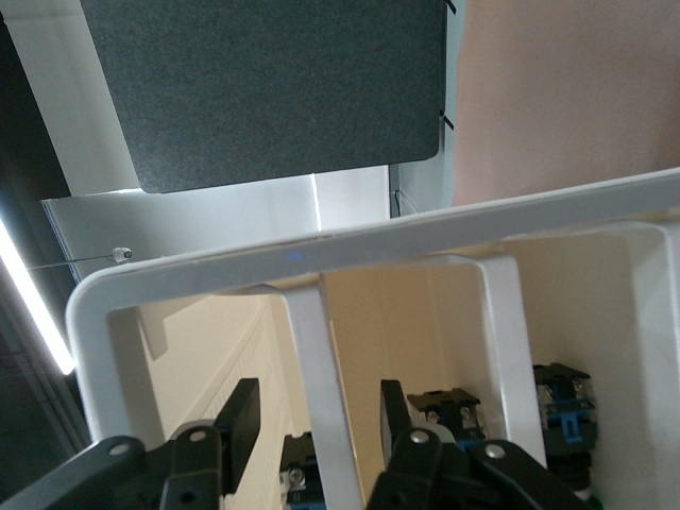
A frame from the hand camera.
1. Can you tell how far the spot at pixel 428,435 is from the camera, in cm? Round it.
approximately 12 cm
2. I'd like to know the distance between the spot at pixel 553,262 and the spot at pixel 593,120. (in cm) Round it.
approximately 15 cm
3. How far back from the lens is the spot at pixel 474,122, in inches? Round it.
approximately 20 in
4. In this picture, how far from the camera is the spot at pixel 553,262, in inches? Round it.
approximately 9 in
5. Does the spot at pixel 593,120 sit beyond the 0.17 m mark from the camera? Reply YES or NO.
YES
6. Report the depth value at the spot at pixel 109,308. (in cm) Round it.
approximately 12 cm
